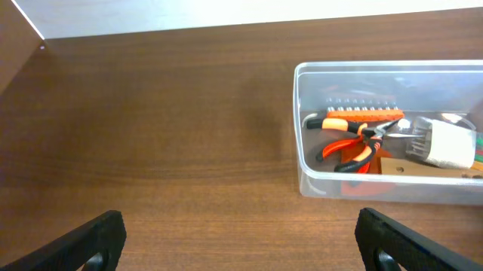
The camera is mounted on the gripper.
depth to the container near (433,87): 0.375 m
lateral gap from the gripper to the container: right by 0.296 m
